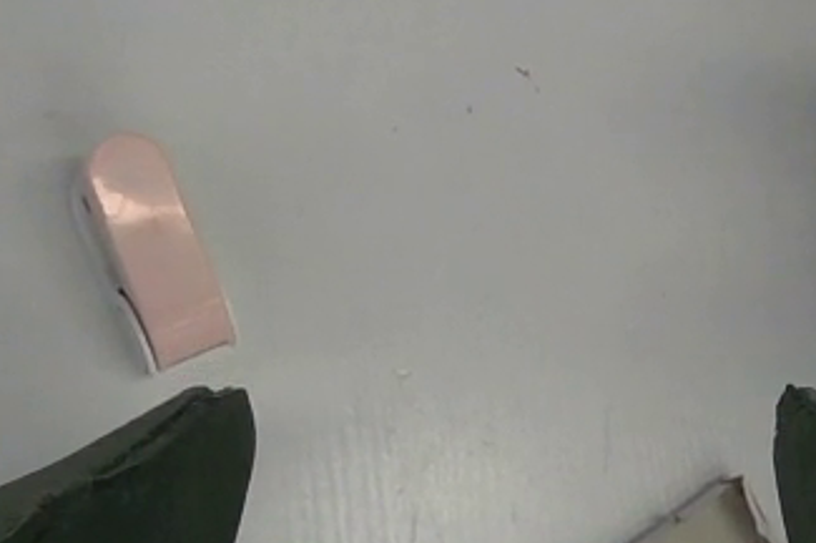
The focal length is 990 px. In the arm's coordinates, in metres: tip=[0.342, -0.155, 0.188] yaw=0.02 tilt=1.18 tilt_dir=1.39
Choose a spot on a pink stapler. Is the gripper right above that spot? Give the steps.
Pink stapler: pixel (129, 197)
Spot straight below the gripper: (269, 469)
Offset right in the picture ≈ -0.051 m
Offset up in the picture ≈ 0.067 m
Picture right, in the arm's axes = (cos(yaw), sin(yaw)) = (cos(0.02), sin(0.02)) = (1.000, 0.020)
Picture up, in the arm's axes = (-sin(yaw), cos(yaw)) = (-0.020, 1.000)
Move = offset right × picture right + offset up × picture up = -0.051 × (1.000, 0.020) + 0.067 × (-0.020, 1.000) = (-0.052, 0.066) m
Target = tip + move = (0.342, -0.155) + (-0.052, 0.066) = (0.290, -0.089) m
Length of the move = √((-0.052)² + 0.066²) = 0.084 m
Lined up (within 0.02 m)? 0.084 ≥ 0.02, so no
